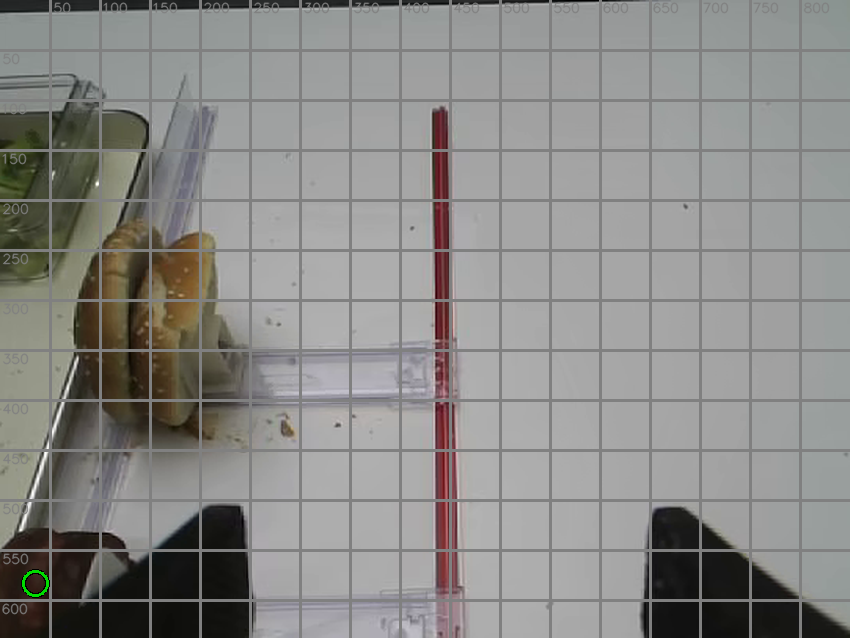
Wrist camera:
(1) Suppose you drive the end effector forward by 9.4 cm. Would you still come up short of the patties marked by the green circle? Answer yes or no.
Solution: yes
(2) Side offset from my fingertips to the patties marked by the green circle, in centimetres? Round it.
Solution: 15 cm to the left
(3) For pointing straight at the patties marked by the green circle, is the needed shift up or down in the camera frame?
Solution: down
